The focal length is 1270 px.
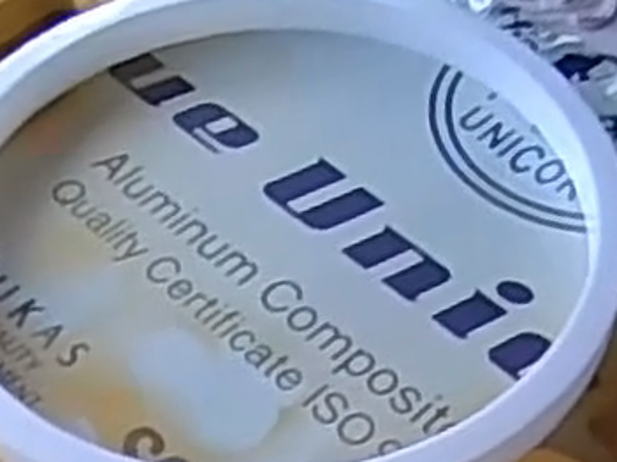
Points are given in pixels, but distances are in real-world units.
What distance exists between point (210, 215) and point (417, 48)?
0.857 ft

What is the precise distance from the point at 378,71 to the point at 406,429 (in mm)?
371

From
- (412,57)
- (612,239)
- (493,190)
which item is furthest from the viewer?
(412,57)

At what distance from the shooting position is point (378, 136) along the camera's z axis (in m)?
1.028

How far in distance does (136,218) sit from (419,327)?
0.234 m

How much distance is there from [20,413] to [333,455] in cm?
19.8

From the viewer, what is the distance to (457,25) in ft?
3.608

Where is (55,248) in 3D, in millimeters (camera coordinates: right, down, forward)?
(-185, 13, 943)

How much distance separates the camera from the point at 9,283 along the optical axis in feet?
3.020

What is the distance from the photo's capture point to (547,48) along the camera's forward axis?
3.564 feet

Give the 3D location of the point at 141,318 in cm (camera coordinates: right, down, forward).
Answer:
(-11.6, 6.1, 89.4)

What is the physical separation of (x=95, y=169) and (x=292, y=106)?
0.169 m

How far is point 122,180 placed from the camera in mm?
991

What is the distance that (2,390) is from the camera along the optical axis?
0.810 m

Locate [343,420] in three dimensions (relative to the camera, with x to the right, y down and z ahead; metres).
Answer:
(0.023, 0.125, 0.836)

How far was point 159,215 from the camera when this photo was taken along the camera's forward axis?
37.87 inches

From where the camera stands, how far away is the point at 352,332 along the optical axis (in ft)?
2.895

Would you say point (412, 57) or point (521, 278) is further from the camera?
point (412, 57)

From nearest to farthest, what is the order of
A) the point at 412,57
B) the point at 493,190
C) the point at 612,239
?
1. the point at 612,239
2. the point at 493,190
3. the point at 412,57

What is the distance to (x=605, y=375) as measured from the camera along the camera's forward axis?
0.836 metres

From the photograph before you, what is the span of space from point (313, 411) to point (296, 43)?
393 millimetres
